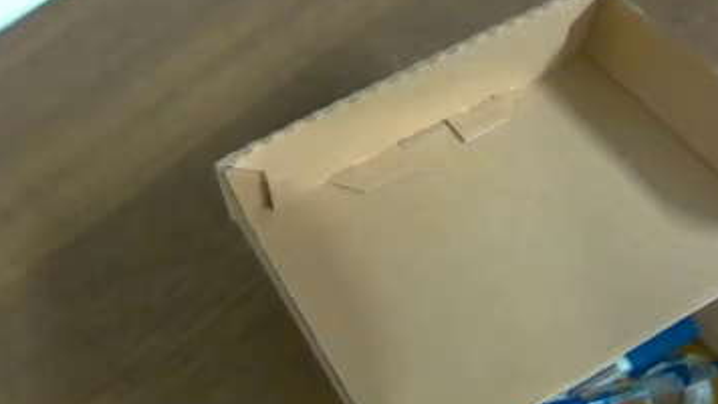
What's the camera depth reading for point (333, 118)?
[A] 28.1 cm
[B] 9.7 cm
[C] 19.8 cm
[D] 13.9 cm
A
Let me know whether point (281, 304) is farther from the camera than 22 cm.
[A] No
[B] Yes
B
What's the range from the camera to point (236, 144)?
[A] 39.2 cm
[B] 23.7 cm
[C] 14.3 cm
A
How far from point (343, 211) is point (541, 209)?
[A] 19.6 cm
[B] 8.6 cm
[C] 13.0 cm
B
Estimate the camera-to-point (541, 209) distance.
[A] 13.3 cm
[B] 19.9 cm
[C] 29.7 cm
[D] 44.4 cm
C
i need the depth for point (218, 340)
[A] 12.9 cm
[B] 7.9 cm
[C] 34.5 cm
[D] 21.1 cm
C
